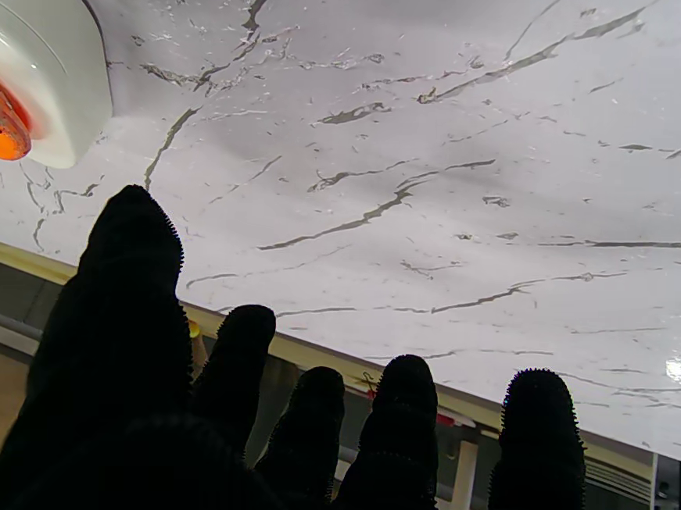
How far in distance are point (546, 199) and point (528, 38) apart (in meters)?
0.064

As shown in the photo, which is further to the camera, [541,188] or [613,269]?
[613,269]

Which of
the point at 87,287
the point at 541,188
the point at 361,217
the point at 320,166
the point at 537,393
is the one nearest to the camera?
the point at 87,287

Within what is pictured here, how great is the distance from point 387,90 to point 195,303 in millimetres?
357

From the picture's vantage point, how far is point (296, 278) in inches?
11.51

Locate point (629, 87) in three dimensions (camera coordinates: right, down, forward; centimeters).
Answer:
(7.2, -4.3, 11.9)

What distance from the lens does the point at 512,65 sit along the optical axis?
122 millimetres

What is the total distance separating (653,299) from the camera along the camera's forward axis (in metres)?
0.194

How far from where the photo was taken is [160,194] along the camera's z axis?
248mm

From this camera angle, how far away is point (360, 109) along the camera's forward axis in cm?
14.9

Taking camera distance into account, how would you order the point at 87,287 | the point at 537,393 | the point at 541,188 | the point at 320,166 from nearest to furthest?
the point at 87,287 → the point at 537,393 → the point at 541,188 → the point at 320,166

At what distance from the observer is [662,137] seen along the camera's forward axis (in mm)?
129

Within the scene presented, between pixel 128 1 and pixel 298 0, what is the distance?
0.062m

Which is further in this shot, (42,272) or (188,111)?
(42,272)

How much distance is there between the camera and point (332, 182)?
0.188m

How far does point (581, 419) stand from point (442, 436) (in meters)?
0.309

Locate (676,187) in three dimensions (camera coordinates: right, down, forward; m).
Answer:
(0.100, -0.020, 0.142)

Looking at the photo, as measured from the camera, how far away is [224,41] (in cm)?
14.0

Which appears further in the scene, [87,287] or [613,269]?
[613,269]

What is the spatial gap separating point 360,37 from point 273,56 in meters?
0.031

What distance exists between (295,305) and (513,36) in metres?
0.258

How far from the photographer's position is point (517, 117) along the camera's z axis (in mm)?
135

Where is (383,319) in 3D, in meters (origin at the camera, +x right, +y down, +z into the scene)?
(0.029, 0.045, 0.307)
